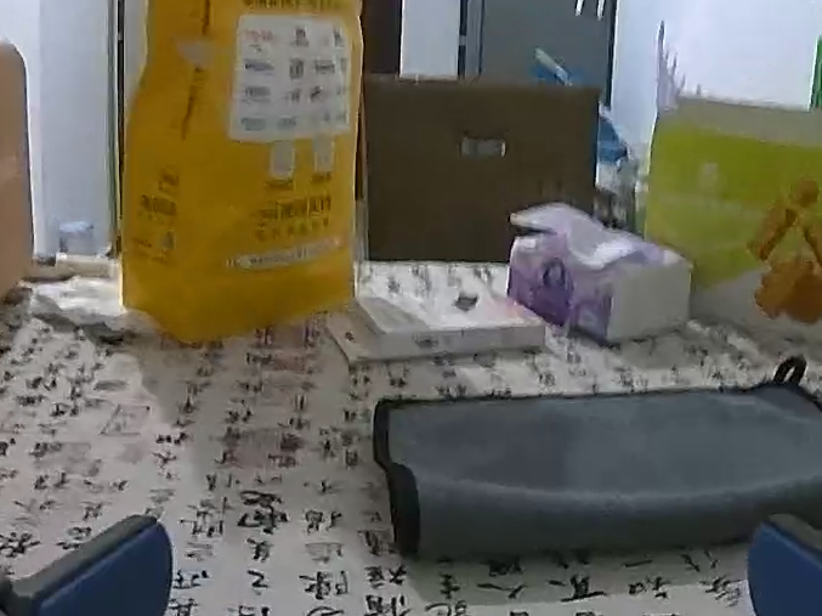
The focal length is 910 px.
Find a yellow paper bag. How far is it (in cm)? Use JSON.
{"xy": [241, 140], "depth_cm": 63.6}
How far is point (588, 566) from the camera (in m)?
0.408
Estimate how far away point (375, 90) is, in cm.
141.3
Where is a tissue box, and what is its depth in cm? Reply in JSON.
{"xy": [605, 283], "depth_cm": 69.8}
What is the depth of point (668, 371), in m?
0.659
